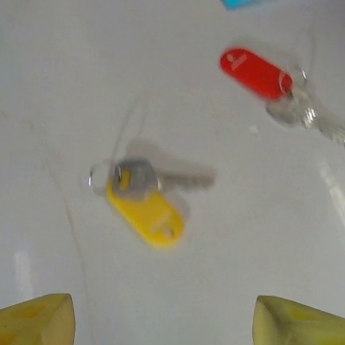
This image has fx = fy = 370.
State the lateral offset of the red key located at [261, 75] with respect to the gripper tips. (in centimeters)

right: 5.8 cm

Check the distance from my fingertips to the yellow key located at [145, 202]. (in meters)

0.101 m

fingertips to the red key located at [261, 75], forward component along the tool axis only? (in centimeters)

16.0 cm

